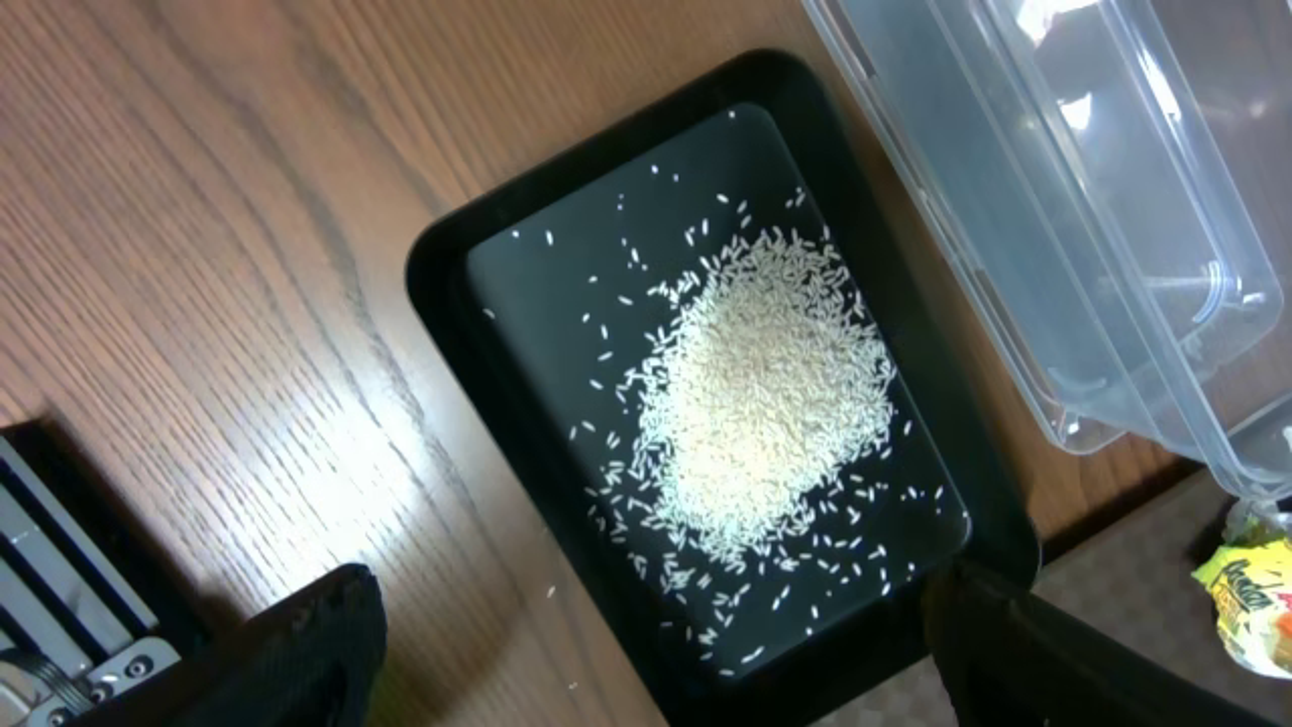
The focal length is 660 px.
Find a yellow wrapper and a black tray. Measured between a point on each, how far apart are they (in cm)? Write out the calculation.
Yellow wrapper: pixel (1244, 576), depth ≈ 32.4 cm
Black tray: pixel (737, 140), depth ≈ 29.8 cm
Difference in the image plane ≈ 33.0 cm
Depth difference = 32.4 - 29.8 = 2.6 cm
Distance = √(difference in the image plane² + depth difference²) = √(33.0² + 2.6²) = 33.1 cm
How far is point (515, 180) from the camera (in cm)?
26.6
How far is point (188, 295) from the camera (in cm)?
28.6
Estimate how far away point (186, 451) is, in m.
0.293
